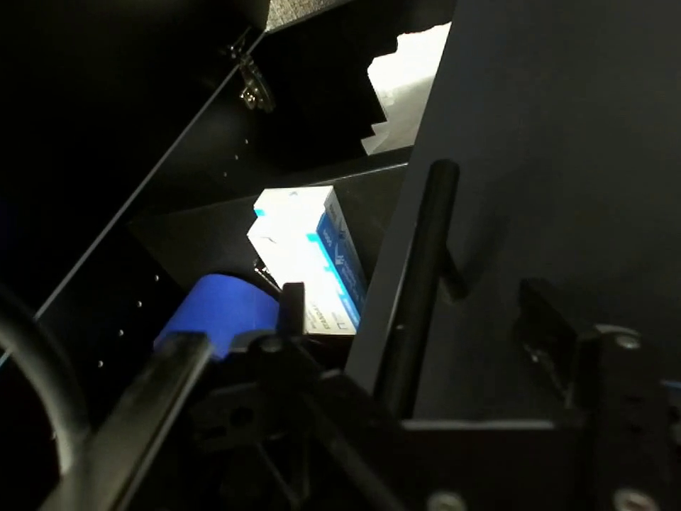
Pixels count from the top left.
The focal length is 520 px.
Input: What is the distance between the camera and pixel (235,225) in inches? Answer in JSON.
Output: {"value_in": 16.9}
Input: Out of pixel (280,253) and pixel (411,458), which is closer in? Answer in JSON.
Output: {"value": "pixel (411,458)"}
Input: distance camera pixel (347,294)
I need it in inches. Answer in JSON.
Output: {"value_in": 14.5}
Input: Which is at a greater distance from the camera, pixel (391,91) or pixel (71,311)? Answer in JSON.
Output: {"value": "pixel (391,91)"}
